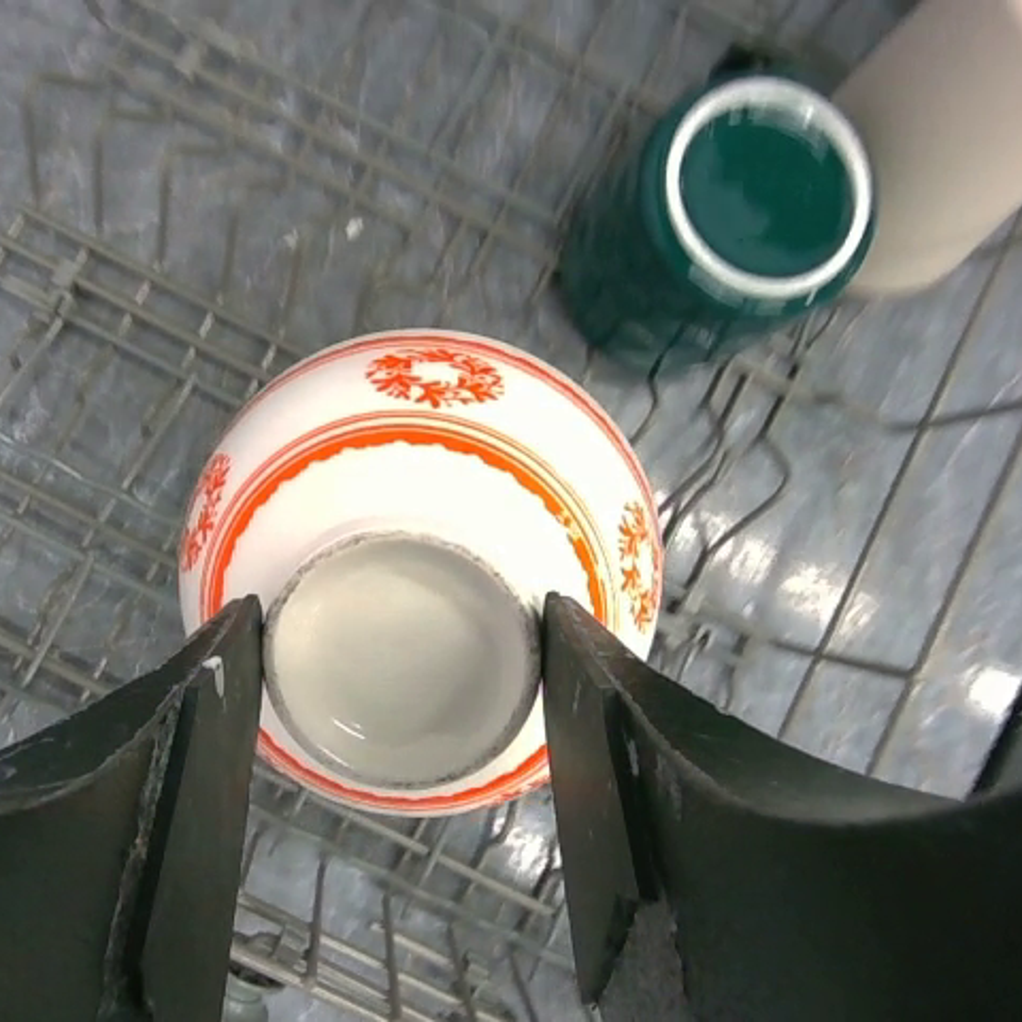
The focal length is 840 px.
The dark green mug @ (716, 235) is approximately 2.8 inches in width.
distance from the dark green mug @ (716, 235) to the tall beige tumbler @ (963, 105) is roughly 3.3 inches
